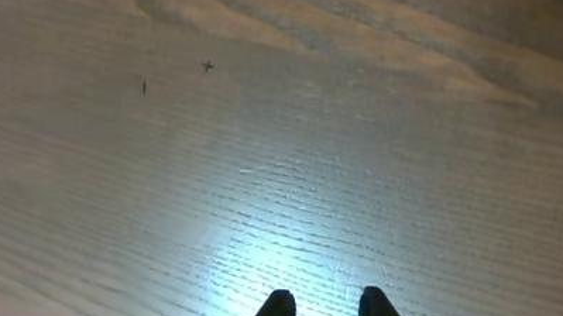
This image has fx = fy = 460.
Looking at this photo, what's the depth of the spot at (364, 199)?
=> Approximately 8.9 in.
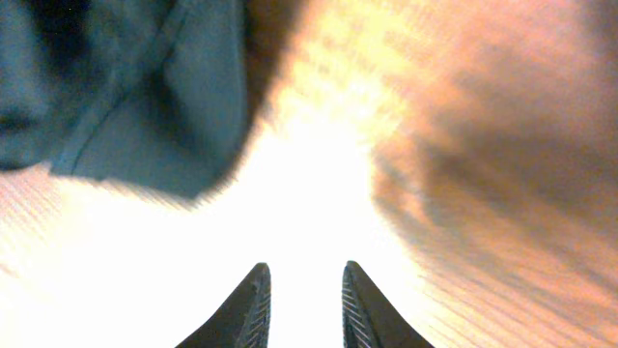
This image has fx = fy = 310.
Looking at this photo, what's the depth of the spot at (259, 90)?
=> Approximately 6.1 in.
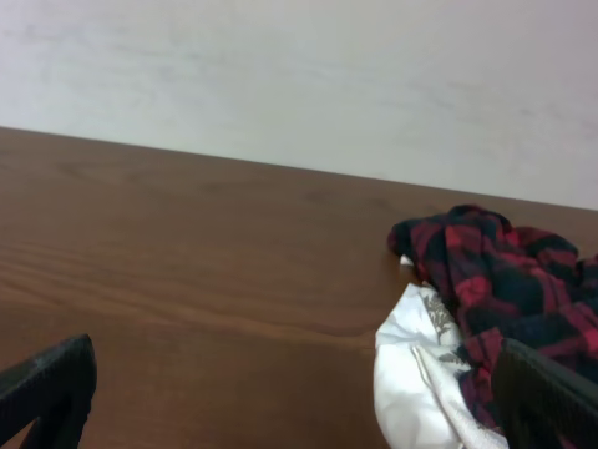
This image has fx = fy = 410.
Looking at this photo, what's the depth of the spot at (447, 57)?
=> Approximately 21.0 in.
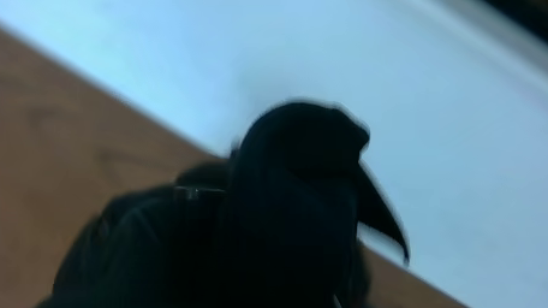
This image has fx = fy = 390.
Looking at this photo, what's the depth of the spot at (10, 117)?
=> Approximately 21.0 in.
